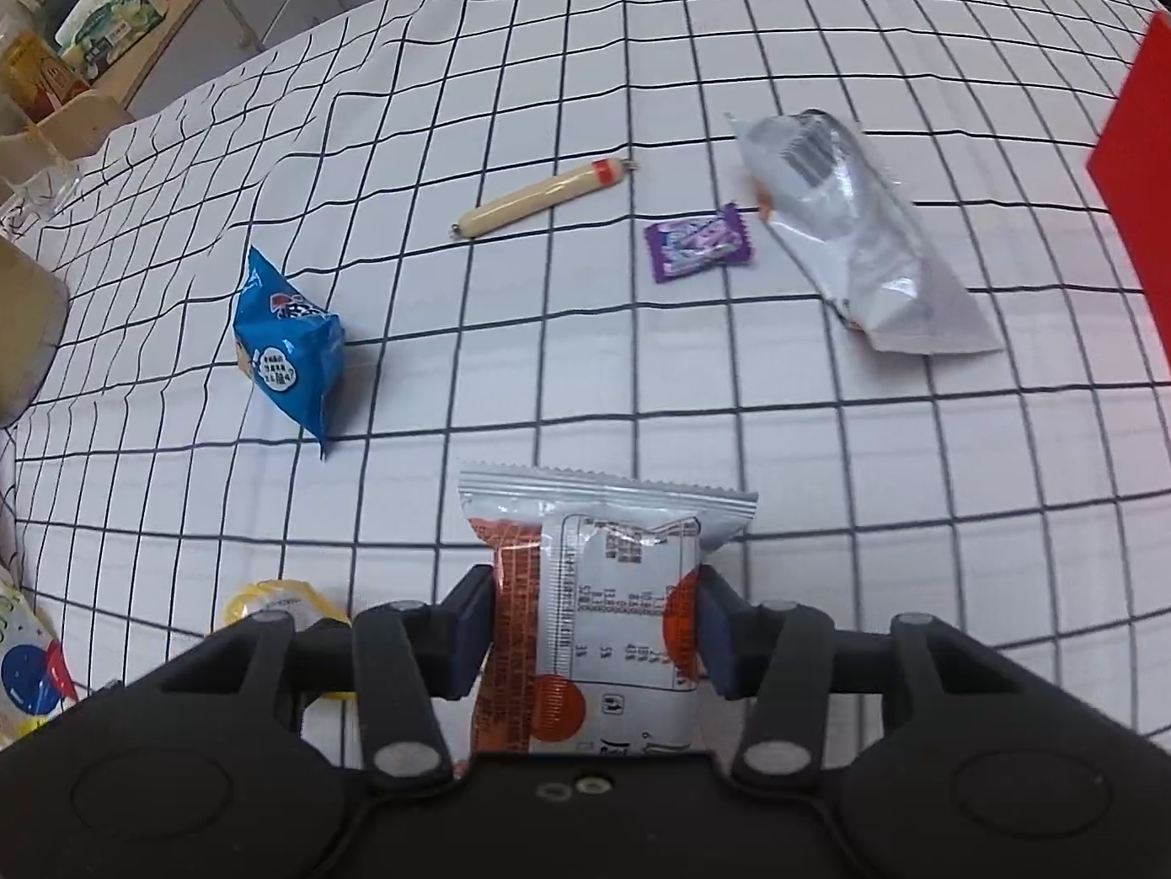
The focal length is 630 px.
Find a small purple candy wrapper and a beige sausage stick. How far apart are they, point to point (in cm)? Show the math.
Small purple candy wrapper: at (701, 241), depth ≈ 25.1 cm
Beige sausage stick: at (546, 195), depth ≈ 28.0 cm
Offset in the image plane ≈ 7.4 cm
Depth offset = 28.0 - 25.1 = 2.9 cm
Distance = sqrt(offset in the image plane^2 + depth offset^2) = sqrt(7.4^2 + 2.9^2) = 7.9 cm
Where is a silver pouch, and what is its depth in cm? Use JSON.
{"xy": [863, 238], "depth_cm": 22.5}
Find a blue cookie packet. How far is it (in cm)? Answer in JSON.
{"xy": [287, 345], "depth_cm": 23.0}
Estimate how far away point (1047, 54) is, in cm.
26.7
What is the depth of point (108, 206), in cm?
41.6
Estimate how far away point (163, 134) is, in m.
0.42
